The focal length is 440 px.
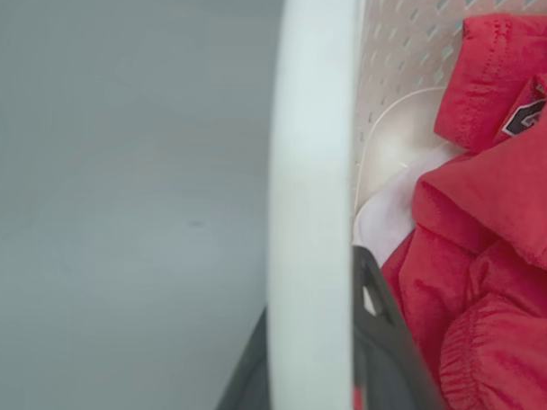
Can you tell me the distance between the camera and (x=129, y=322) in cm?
22.6

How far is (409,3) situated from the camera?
0.156 m

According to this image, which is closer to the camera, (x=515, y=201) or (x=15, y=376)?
(x=515, y=201)

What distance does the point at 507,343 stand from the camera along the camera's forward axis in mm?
138

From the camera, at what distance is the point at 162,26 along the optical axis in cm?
24.9

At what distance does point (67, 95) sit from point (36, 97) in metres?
0.016

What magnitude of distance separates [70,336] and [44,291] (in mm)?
26

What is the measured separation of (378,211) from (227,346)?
4.17 inches

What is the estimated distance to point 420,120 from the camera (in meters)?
0.196

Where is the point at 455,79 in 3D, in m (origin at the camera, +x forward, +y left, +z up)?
(0.173, -0.073, 0.051)

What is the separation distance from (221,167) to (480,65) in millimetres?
132

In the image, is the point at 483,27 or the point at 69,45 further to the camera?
the point at 69,45

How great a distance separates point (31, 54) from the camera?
24.7 centimetres

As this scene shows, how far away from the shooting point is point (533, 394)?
0.128m

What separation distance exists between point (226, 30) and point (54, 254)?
0.481 feet

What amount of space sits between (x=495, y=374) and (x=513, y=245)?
0.146ft

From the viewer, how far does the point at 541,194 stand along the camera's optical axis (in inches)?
5.34

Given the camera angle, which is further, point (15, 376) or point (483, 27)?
point (15, 376)

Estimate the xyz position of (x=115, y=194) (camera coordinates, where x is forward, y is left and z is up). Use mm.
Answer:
(235, 79, 5)

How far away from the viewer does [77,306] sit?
0.226m

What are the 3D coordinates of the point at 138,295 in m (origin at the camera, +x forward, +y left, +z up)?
(0.228, 0.067, -0.046)
